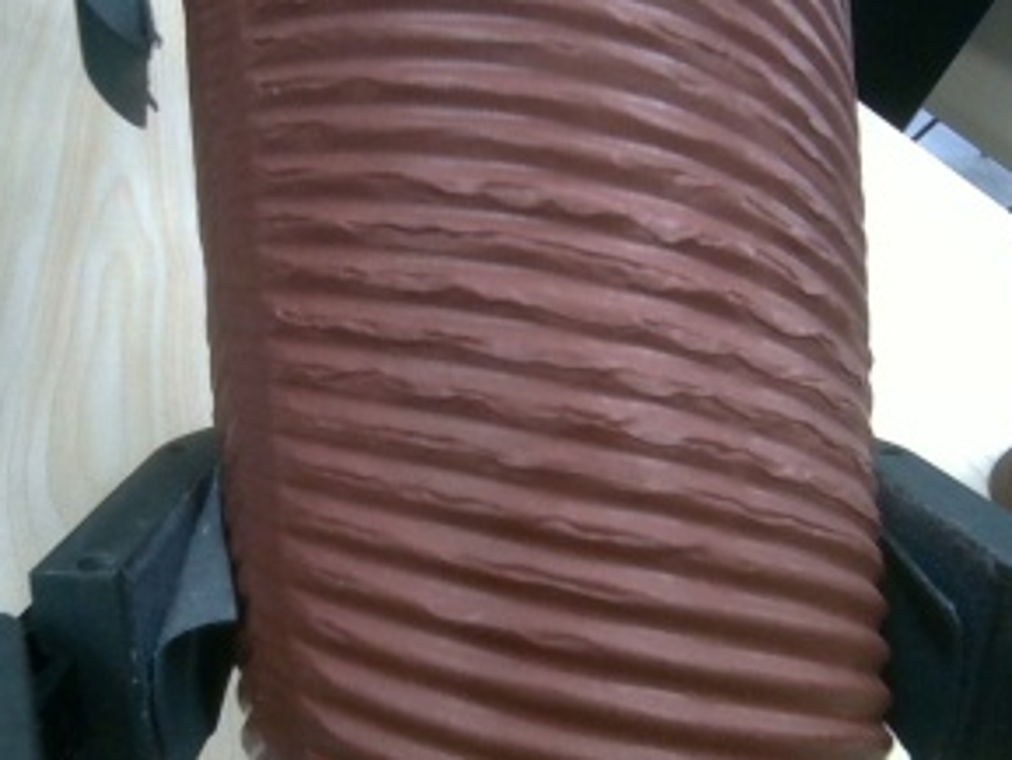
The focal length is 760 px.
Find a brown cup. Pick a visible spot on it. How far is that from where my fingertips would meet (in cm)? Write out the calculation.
Where the fingertips would meet: at (514, 461), depth ≈ 11.2 cm
Brown cup: at (537, 432), depth ≈ 5.6 cm
Ahead = object depth − fingertip depth = 5.6 − 11.2 = -5.6 cm
Right of the fingertips ≈ -0.3 cm
Down from the fingertips ≈ -0.5 cm
Distance = √(ahead² + right² + down²) = √((-5.6)² + (-0.3)² + (-0.5)²) = 5.6 cm
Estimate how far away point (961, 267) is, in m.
0.41
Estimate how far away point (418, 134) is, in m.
0.06
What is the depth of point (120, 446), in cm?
20.3
